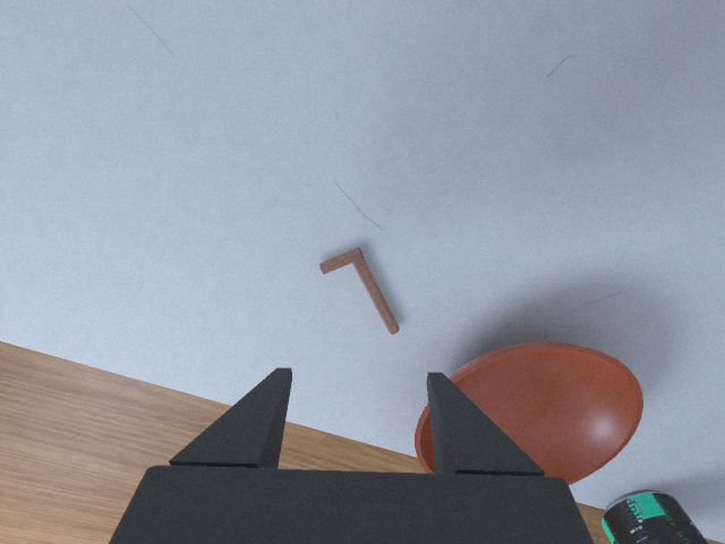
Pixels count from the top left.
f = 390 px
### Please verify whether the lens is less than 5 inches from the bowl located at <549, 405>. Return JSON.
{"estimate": false}

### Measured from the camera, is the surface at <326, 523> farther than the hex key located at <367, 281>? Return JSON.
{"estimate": false}

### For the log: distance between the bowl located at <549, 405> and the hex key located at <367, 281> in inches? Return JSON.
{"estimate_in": 5.3}

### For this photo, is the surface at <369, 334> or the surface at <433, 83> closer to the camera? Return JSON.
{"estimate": "surface at <433, 83>"}

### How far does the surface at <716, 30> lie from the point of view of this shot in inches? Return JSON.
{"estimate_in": 5.4}

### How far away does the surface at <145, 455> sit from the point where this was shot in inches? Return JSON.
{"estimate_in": 9.4}

